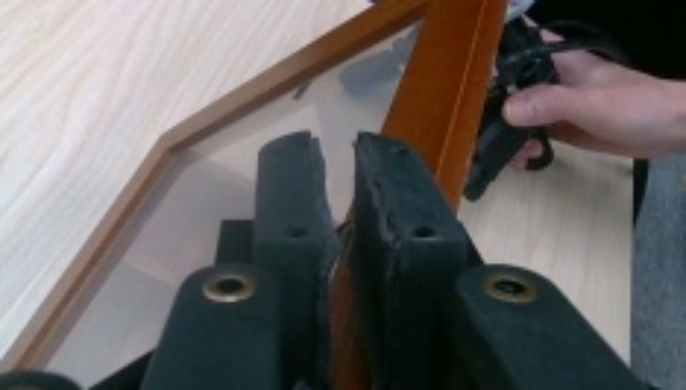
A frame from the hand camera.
The estimated depth of the spot at pixel (233, 7) from the camera is 19 inches.
Of the spot at pixel (209, 7) and the spot at pixel (109, 159), the one with the larger depth is the spot at pixel (209, 7).
The distance from the spot at pixel (661, 315) to the spot at pixel (209, 7) is 50 inches.
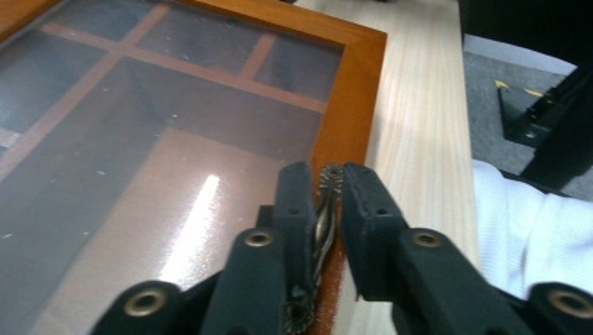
The estimated depth of the spot at pixel (514, 212) from the camera is 11 inches.
Of the spot at pixel (516, 138) and the spot at pixel (441, 152), the one with the larger depth is the spot at pixel (516, 138).
The distance from the spot at pixel (516, 138) to the spot at pixel (243, 27) is 56 inches.
